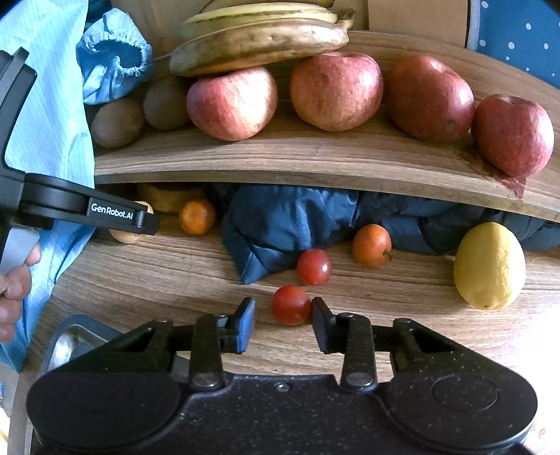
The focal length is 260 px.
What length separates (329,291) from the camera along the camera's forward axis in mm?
176

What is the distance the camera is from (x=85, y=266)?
21.5 centimetres

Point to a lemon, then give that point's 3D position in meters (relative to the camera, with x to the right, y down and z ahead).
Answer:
[489, 265], at (0.125, 0.015, 0.123)

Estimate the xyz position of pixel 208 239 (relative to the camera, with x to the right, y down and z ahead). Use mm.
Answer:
(-64, -1, 216)

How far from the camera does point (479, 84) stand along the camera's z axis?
14.6 centimetres

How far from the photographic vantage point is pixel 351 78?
0.440 feet

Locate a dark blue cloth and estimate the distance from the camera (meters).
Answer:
(280, 224), 0.177 meters

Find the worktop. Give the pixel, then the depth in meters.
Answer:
[175,279], 0.196 meters

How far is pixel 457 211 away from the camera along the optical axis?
0.159 meters

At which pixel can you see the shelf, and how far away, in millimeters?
(280, 153), 168 millimeters

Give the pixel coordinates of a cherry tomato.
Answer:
(291, 305)

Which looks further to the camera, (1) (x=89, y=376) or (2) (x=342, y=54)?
(2) (x=342, y=54)

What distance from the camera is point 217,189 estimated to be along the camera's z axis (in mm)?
200

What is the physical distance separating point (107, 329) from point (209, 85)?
18.5 cm

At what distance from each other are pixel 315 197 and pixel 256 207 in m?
0.041

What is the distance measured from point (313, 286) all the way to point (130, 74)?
0.776 feet

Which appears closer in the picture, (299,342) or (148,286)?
(299,342)

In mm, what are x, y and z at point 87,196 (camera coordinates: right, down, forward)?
(-101, -23, 107)

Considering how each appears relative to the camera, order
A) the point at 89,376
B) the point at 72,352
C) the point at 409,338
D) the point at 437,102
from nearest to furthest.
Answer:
the point at 89,376
the point at 409,338
the point at 437,102
the point at 72,352

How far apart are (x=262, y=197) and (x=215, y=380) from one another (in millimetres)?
135

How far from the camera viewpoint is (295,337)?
160 millimetres

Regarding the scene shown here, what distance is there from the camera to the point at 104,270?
0.209 metres
